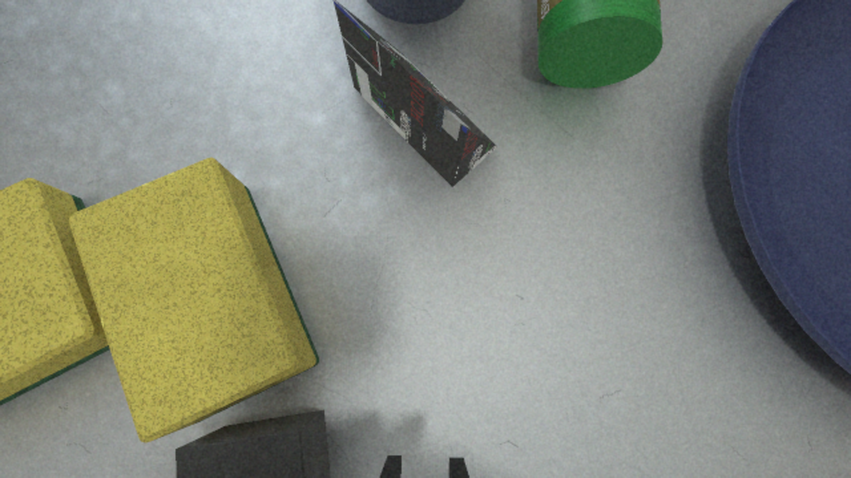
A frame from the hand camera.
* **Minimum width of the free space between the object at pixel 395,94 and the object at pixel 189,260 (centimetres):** 7.3 centimeters
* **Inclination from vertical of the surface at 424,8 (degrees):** 3 deg
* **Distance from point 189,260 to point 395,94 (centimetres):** 10.5 centimeters
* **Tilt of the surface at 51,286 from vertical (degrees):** 90 deg
